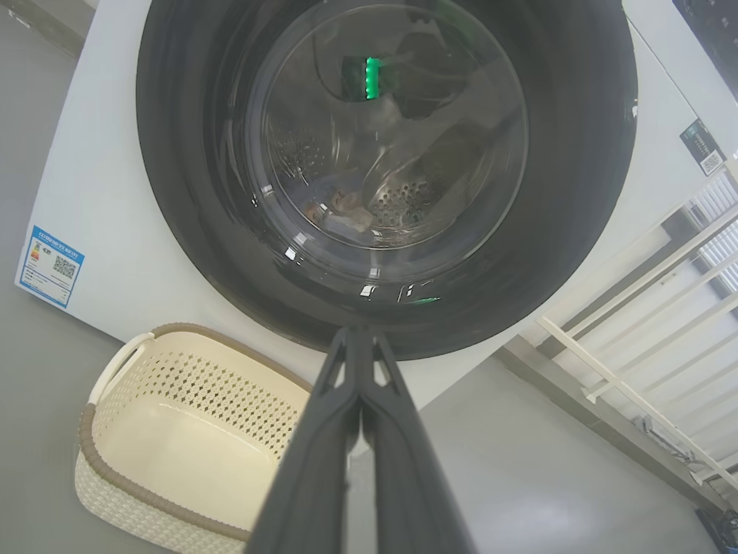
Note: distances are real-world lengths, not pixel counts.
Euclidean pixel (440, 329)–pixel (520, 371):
1306 millimeters
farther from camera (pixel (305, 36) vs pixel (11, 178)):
pixel (11, 178)
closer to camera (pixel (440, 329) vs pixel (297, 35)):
pixel (297, 35)
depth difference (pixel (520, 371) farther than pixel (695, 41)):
1242 millimeters
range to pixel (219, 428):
574 millimeters
